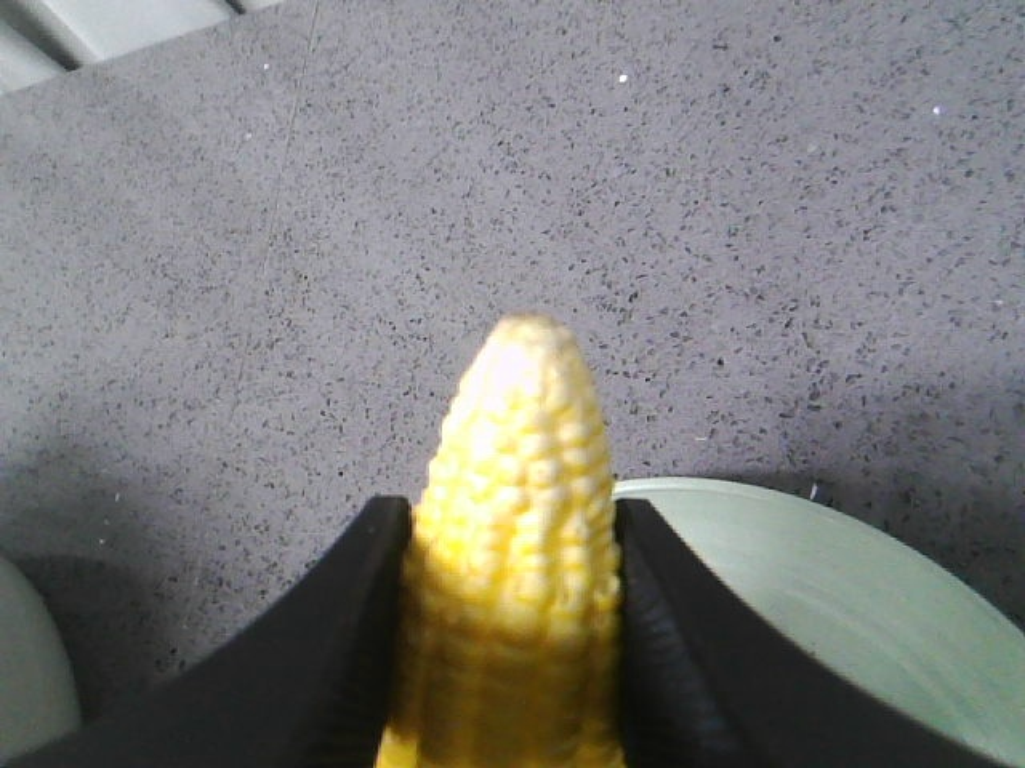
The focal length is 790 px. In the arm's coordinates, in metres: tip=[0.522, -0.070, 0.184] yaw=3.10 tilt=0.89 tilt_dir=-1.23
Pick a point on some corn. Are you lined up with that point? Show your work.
Corn: at (506, 648)
Going straight down, the gripper lands at: (512, 556)
Offset right in the image ~ 0.011 m
Offset up in the image ~ -0.016 m
Image right, in the arm's axes = (cos(yaw), sin(yaw)) = (cos(3.10), sin(3.10)) = (-0.999, 0.042)
Image up, in the arm's axes = (-sin(yaw), cos(yaw)) = (-0.042, -0.999)
Move = offset right * image right + offset up * image up = 0.011 * (-0.999, 0.042) + (-0.016) * (-0.042, -0.999) = (-0.010, 0.016) m
New position = tip + move = (0.522, -0.070) + (-0.010, 0.016) = (0.512, -0.054) m
Distance to move = sqrt((-0.010)**2 + 0.016**2) = 0.019 m
Lined up (within 0.02 m)? 0.019 < 0.02, so yes
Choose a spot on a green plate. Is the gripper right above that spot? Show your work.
Green plate: at (870, 607)
Going straight down, the gripper lands at: (512, 556)
Offset right in the image ~ 0.049 m
Offset up in the image ~ 0.003 m
Image right, in the arm's axes = (cos(yaw), sin(yaw)) = (cos(3.10), sin(3.10)) = (-0.999, 0.042)
Image up, in the arm's axes = (-sin(yaw), cos(yaw)) = (-0.042, -0.999)
Move = offset right * image right + offset up * image up = 0.049 * (-0.999, 0.042) + 0.003 * (-0.042, -0.999) = (-0.049, -0.001) m
New position = tip + move = (0.522, -0.070) + (-0.049, -0.001) = (0.473, -0.071) m
Distance to move = sqrt((-0.049)**2 + (-0.001)**2) = 0.049 m
Lined up (within 0.02 m)? 0.049 >= 0.02, so no
